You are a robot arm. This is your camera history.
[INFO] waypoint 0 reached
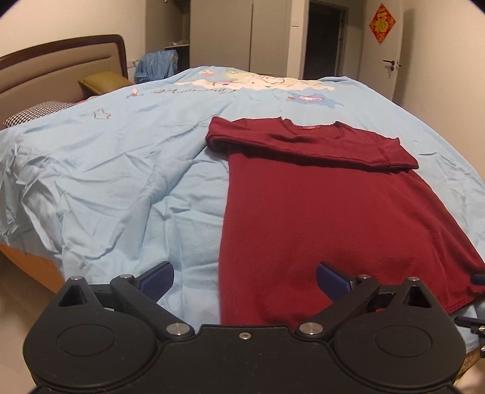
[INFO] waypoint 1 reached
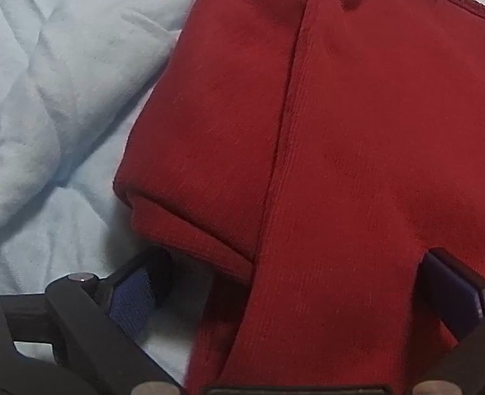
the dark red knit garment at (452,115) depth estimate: 0.2m.
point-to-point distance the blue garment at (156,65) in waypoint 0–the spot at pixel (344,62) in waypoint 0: 3.3m.
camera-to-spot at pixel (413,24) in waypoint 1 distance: 0.2m.
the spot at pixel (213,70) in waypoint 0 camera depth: 1.5m.
